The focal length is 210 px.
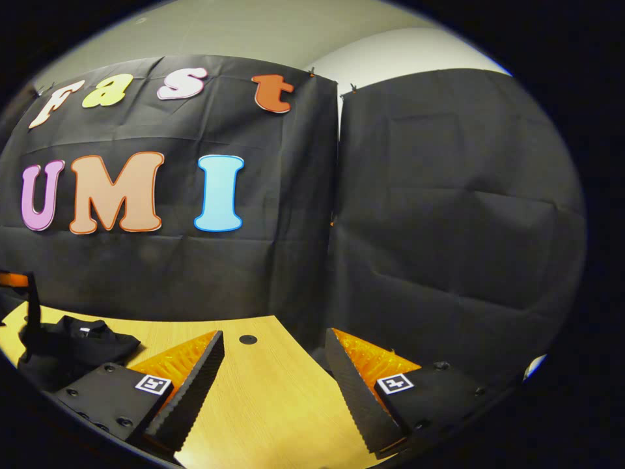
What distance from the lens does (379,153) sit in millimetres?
889

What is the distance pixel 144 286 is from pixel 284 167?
2.486ft

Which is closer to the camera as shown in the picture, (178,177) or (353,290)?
(178,177)

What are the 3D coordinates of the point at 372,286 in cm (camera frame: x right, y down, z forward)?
(26.2, 24.1, 86.3)

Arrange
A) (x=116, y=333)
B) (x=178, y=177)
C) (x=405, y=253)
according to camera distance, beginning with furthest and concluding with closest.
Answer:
(x=405, y=253), (x=178, y=177), (x=116, y=333)

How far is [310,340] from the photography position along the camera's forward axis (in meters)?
1.034

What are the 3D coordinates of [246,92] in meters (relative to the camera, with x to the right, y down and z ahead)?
(-0.249, -0.747, 0.744)

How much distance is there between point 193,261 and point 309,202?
1.863ft

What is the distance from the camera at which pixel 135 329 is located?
0.473 meters

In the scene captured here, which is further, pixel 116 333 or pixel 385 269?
pixel 385 269

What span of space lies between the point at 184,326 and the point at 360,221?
0.870 meters

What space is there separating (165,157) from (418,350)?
1247 mm

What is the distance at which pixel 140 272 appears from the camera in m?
0.559

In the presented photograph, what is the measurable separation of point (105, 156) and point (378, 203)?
1.101 m

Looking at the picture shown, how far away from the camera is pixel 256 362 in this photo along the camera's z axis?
48.3 centimetres

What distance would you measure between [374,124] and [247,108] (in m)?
0.592

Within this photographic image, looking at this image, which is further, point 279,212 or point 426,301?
point 279,212

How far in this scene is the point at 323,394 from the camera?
373 mm

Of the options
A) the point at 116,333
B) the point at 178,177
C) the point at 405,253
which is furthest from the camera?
the point at 405,253

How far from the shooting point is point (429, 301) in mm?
673

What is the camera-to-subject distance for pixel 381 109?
0.877 m

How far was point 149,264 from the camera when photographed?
57.8 cm

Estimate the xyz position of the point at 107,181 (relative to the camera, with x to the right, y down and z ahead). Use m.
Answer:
(-0.681, -0.242, 0.461)
